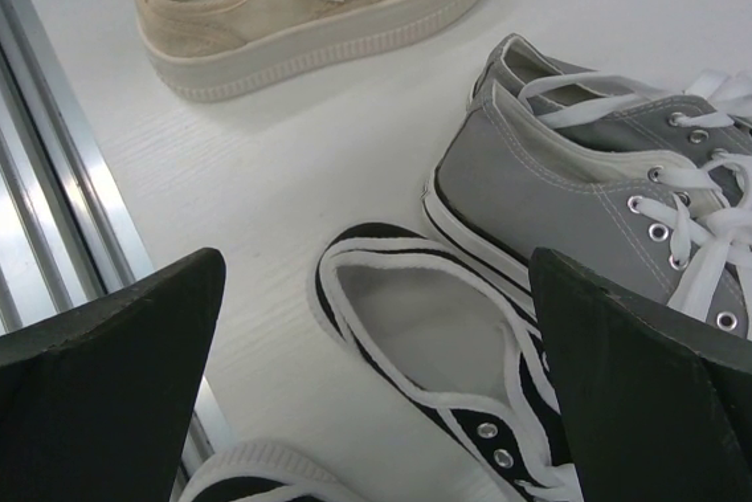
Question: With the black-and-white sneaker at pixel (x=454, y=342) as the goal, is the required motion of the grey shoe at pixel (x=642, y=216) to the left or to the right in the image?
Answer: Left.

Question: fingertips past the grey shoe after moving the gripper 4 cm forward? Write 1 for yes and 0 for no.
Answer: 0

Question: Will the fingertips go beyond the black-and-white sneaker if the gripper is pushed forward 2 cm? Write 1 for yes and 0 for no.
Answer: 0

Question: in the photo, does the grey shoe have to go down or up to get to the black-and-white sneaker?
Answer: Down.

